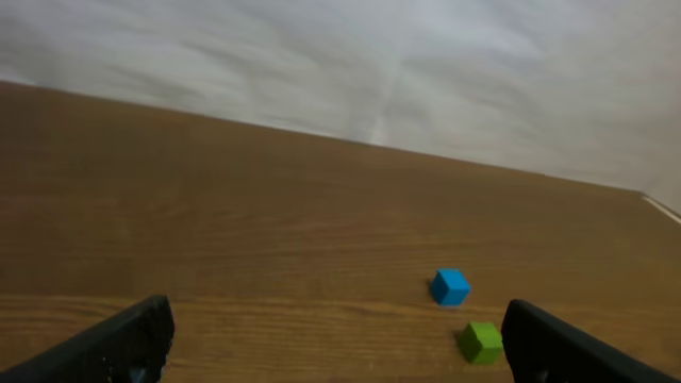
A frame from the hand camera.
Need to move the gripper toward the blue cube at (450, 287) — which way sideways should it go?
A. left
B. right
B
vertically in the picture, does the blue cube at (450, 287) go down or up to reach the green cube at (481, 345)?
A. up
B. down
B
With the gripper held still, toward which side of the image should the green cube at (481, 345) be moved to come in line with it?
A. left
B. right
A
